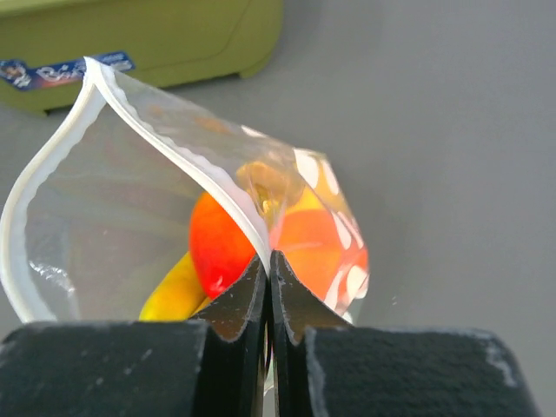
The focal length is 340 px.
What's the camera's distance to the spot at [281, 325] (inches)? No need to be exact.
3 inches
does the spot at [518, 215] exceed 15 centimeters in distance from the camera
Yes
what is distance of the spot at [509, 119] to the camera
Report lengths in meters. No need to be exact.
0.38 meters
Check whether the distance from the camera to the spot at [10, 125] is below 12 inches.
No
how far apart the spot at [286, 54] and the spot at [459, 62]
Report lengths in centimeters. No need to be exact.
21 centimeters
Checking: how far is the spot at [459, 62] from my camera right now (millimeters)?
400 millimeters
